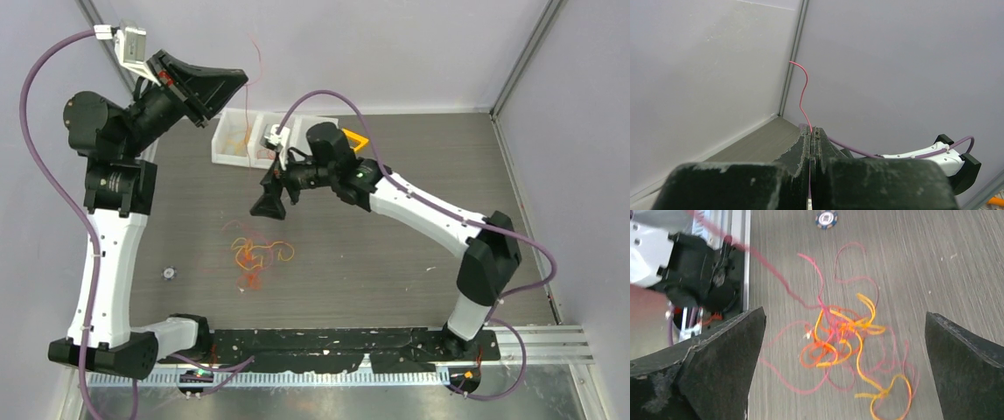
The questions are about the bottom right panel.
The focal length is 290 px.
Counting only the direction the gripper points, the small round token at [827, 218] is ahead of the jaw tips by 0.329 metres.
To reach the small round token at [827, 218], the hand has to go left.
